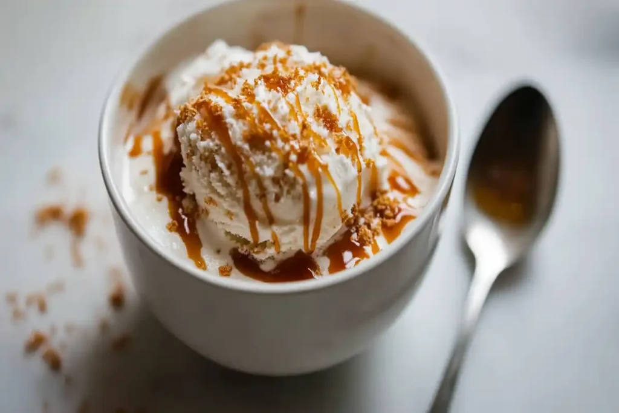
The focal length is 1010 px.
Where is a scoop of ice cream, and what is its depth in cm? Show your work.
Location: (277, 147)
Endpoints: (219, 42), (319, 248)
Size in the image = √((319 − 219)² + (248 − 42)²) = 229 px
Physical size ≈ 5.0 cm
Depth = focal length × physical size / size in the image = 1010 × 5.0 / 229 = 22.1 cm
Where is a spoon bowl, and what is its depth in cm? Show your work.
Location: (512, 177)
Endpoints: (495, 257), (532, 86)
Size in the image = √((532 − 495)² + (257 − 86)²) = 175 px
Physical size ≈ 4.8 cm
Depth = focal length × physical size / size in the image = 1010 × 4.8 / 175 = 27.7 cm
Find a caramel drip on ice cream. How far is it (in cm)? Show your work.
Location: (233, 152)
Endpoints: (207, 100), (259, 241)
Size in the image = √((259 − 207)² + (241 − 100)²) = 150 px
Physical size ≈ 3.3 cm
Depth = focal length × physical size / size in the image = 1010 × 3.3 / 150 = 22.2 cm
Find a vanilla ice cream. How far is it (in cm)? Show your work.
Location: (274, 164)
Endpoints: (123, 149), (434, 179)
Size in the image = √((434 − 123)² + (179 − 149)²) = 312 px
Physical size ≈ 7.0 cm
Depth = focal length × physical size / size in the image = 1010 × 7.0 / 312 = 22.7 cm
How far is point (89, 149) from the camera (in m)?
0.295
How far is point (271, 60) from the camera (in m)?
0.237
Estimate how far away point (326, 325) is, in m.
0.214
